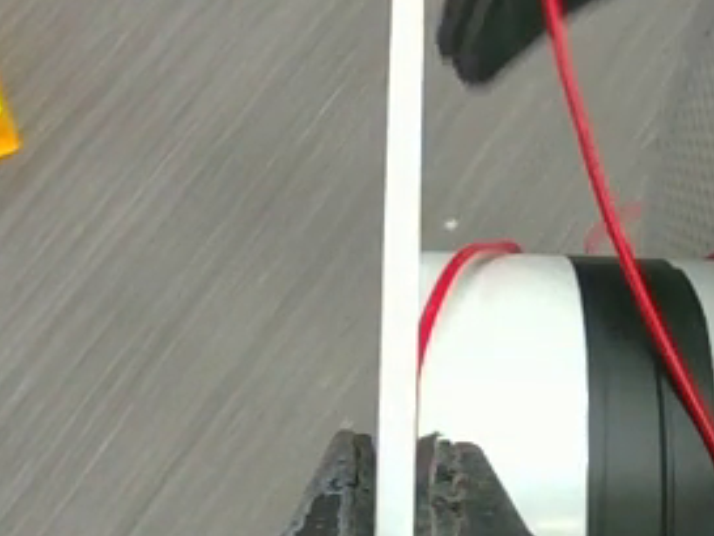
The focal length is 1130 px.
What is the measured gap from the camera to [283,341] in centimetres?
53.9

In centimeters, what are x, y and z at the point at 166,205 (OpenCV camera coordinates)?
(-9.5, -3.1, 57.5)

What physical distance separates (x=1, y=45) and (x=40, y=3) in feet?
0.11

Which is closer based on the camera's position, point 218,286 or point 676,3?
point 218,286

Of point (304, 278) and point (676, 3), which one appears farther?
point (676, 3)

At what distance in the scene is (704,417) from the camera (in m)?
0.16

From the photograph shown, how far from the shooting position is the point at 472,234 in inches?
21.97

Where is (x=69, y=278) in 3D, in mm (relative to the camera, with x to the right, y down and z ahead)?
(-139, 6, 561)

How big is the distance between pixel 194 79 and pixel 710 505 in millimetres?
488

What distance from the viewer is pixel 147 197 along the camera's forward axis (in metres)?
0.58

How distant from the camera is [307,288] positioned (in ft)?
1.81

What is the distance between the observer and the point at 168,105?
0.60m

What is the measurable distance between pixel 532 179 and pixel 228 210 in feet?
0.50

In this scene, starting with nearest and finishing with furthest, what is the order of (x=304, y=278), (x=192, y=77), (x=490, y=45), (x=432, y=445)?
(x=432, y=445) < (x=490, y=45) < (x=304, y=278) < (x=192, y=77)

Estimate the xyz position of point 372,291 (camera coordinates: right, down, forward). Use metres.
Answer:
(0.008, 0.012, 0.549)

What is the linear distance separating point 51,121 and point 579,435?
0.49 m

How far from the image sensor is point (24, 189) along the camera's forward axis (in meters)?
0.58

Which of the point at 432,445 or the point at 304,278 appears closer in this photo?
the point at 432,445

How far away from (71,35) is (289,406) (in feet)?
0.81

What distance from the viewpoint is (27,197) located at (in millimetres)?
582

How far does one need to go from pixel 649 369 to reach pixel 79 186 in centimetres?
45.9

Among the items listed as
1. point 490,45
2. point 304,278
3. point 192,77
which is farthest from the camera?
point 192,77

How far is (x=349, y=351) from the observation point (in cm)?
53.6
